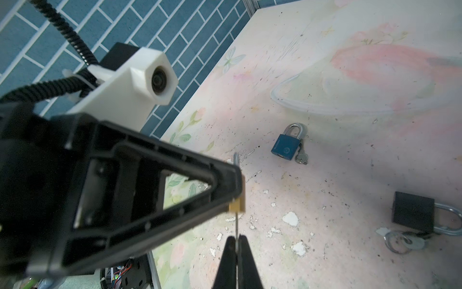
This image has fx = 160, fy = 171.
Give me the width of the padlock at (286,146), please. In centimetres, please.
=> My estimate is 3.6 centimetres.
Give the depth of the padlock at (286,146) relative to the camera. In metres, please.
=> Looks like 0.271 metres.
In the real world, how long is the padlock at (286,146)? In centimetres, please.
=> About 6.6 centimetres, I think.
